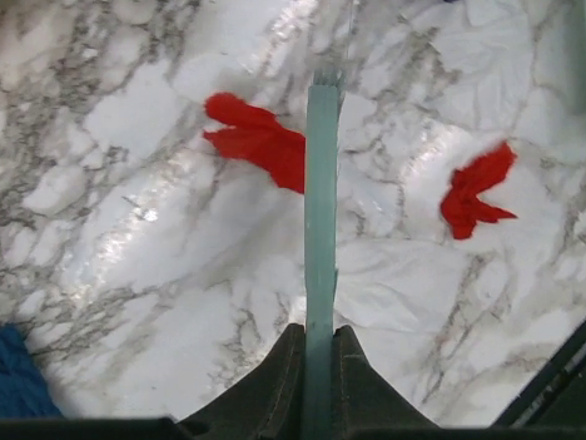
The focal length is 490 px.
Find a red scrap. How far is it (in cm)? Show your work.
Position in the image: (254, 137)
Edge pixels: (247, 161), (272, 113)
Apparent span = sqrt((272 - 247)^2 + (161 - 113)^2) = 54 px
Physical span ≈ 3.4 cm
Distance = focal length * physical span / apparent span = 490 * 3.4 / 54 = 30.9 cm
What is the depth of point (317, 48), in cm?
31.4
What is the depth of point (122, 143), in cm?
30.1
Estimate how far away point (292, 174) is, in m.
0.326
